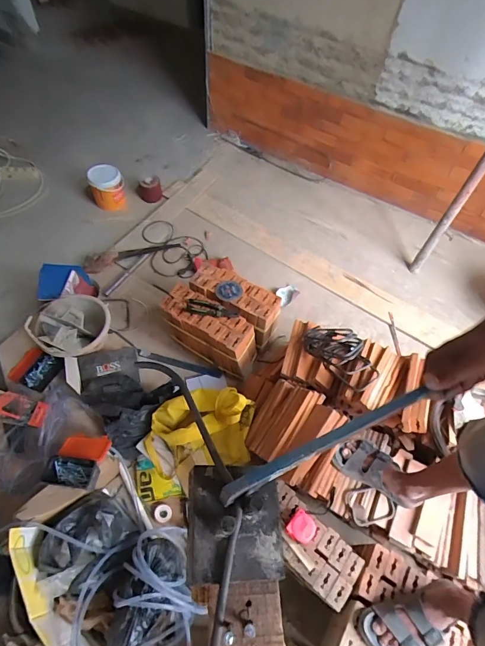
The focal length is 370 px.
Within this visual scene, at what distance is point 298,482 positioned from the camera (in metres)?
0.995

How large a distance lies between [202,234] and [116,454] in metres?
1.082

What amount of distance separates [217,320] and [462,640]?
3.479 ft

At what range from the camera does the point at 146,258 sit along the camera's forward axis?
1.684 meters

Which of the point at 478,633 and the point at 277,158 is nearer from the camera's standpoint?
the point at 478,633

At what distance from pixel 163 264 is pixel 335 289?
0.790 metres

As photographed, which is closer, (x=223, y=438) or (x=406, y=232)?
(x=223, y=438)

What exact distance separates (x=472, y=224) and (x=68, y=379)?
194.7cm

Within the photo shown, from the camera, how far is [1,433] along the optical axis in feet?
4.071

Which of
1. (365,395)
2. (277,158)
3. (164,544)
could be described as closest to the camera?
(164,544)

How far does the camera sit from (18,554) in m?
0.910

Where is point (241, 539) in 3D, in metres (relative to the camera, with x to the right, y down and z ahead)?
(-0.001, 0.187, 0.321)

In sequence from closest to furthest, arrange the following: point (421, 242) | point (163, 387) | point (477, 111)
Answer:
point (163, 387) < point (477, 111) < point (421, 242)

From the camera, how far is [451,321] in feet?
5.079

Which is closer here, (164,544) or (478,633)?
(478,633)

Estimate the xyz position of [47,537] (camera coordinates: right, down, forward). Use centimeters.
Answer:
(-52.3, 57.5, 99.4)

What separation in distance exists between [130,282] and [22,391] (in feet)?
1.940

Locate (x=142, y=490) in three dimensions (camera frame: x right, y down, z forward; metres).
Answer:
(-0.319, 0.537, 1.186)

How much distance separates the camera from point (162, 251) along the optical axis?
5.619ft

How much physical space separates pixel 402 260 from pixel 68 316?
1.475m

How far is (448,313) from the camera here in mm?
1564

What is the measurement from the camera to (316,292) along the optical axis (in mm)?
1663

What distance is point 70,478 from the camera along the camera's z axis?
41.03 inches
